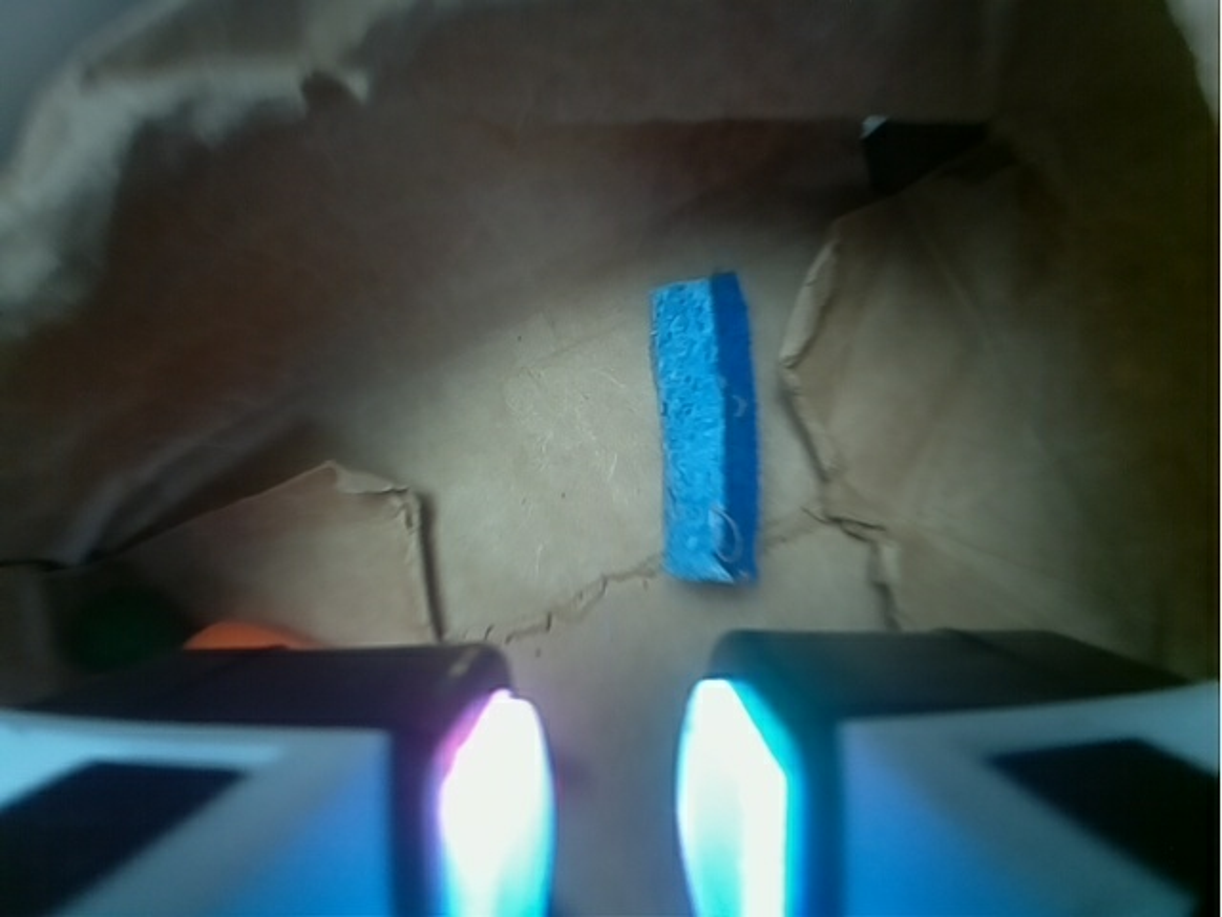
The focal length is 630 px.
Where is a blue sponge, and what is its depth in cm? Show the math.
Location: (701, 333)
Edges: (699, 279), (714, 582)
Size in the image = sqrt((714 - 699)^2 + (582 - 279)^2) = 303 px
Real size: about 6.5 cm
Depth = focal length * real size / size in the image = 630 * 6.5 / 303 = 13.5 cm
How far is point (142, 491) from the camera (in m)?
0.161
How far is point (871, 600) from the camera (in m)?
0.149
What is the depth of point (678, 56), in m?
0.096
